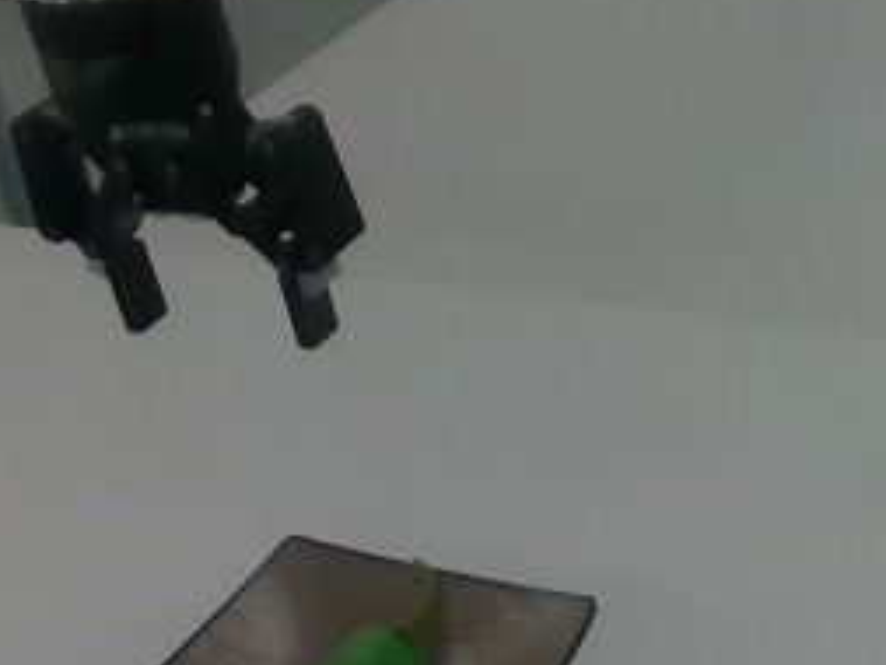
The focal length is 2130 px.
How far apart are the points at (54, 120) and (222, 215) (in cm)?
9.2
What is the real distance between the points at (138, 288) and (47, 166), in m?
0.067
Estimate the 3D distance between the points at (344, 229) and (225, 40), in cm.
8.8
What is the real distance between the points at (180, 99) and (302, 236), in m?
0.072
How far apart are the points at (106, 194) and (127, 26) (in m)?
0.095
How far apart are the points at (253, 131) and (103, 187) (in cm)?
8.0
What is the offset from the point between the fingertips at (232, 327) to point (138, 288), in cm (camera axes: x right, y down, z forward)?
-4.3, -1.7, 0.7
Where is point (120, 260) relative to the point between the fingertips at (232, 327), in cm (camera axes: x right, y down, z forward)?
-4.8, -2.9, -0.4
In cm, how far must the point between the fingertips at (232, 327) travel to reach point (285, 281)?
5.8
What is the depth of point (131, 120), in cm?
83.4
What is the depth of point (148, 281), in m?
0.940
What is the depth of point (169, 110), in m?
0.836
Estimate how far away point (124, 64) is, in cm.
82.2
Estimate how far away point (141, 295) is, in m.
0.937
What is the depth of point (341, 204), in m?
0.871
